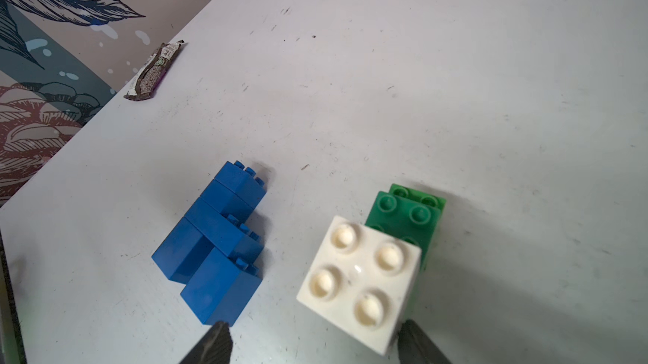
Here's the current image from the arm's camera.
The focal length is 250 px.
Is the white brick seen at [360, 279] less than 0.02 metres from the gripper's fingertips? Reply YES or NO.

NO

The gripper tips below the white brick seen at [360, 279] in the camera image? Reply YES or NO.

YES

